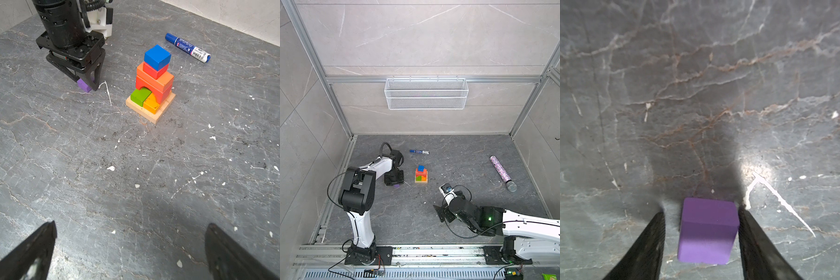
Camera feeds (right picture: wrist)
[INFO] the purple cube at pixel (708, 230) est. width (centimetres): 3
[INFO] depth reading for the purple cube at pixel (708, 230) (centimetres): 8
